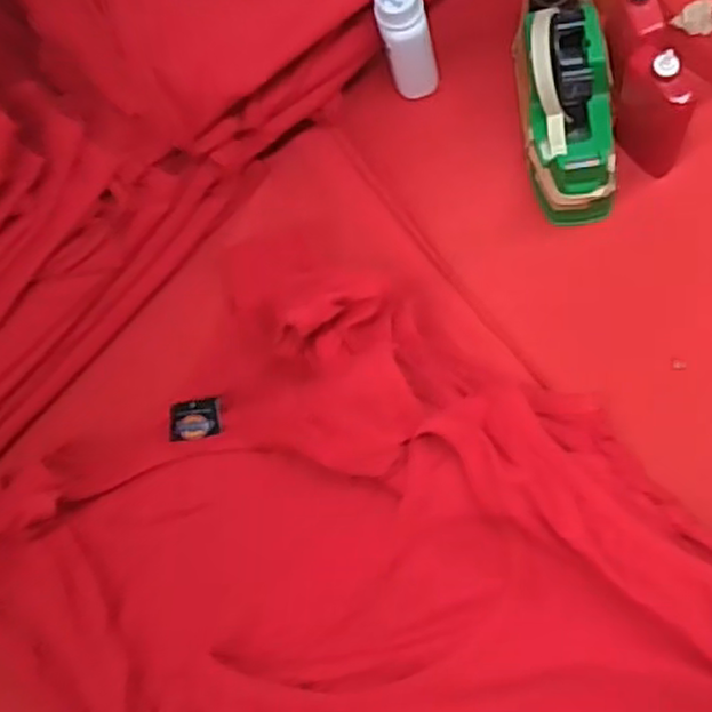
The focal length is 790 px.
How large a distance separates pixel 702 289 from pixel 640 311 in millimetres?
53

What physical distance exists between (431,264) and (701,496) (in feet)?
0.918

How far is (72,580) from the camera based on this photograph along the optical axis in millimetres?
620

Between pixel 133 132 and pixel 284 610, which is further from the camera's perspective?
pixel 133 132

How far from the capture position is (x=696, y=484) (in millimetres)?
563

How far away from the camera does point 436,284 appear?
0.627 metres

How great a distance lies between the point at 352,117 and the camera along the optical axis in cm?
71.1

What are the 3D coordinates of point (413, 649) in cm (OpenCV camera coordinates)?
(4.2, 21.3, 55.8)

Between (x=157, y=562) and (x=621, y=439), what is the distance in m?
0.361

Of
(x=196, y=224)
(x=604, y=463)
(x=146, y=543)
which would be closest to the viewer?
(x=604, y=463)

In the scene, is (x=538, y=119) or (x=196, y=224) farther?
(x=196, y=224)

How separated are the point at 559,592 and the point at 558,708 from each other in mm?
83

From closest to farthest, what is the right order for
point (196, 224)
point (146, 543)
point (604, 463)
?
1. point (604, 463)
2. point (146, 543)
3. point (196, 224)

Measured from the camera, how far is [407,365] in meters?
0.595

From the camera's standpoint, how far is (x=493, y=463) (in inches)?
21.58

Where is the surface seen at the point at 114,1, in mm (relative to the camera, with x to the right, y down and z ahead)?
(-158, -237, 595)

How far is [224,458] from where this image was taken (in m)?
0.627

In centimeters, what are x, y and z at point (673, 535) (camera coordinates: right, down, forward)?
(22.2, 12.6, 52.0)

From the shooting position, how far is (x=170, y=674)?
57.6 cm

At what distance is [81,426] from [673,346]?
484mm

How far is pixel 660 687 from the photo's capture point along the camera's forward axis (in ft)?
1.702

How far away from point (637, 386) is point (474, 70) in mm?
311

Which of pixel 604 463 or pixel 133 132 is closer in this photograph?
pixel 604 463
